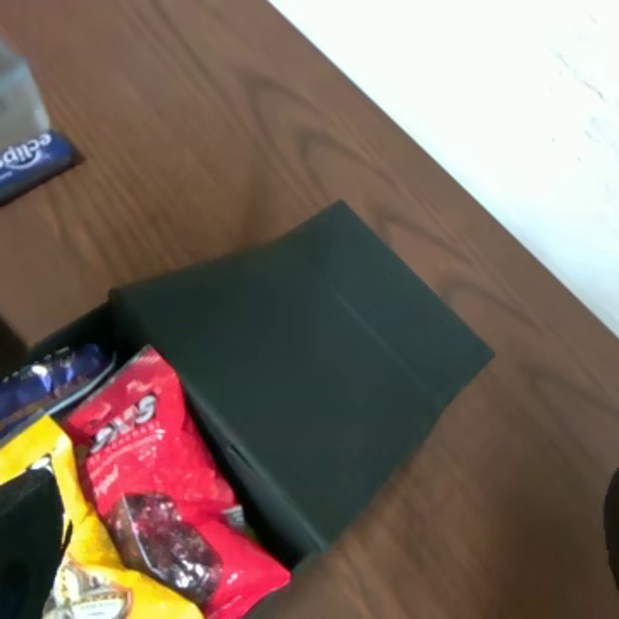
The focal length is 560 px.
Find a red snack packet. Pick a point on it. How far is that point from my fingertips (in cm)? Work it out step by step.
Where the fingertips would meet: at (323, 511), depth ≈ 9.5 cm
Red snack packet: at (155, 487), depth ≈ 31.3 cm
Ahead = object depth − fingertip depth = 31.3 − 9.5 = 21.8 cm
Right of the fingertips ≈ -9.5 cm
Down from the fingertips ≈ 6.7 cm
Total distance = √(ahead² + right² + down²) = √(21.8² + (-9.5)² + 6.7²) = 24.7 cm
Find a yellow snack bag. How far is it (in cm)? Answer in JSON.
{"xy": [98, 590], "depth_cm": 27.8}
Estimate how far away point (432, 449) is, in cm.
43.7
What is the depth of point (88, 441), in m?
0.331
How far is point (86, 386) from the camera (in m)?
0.335
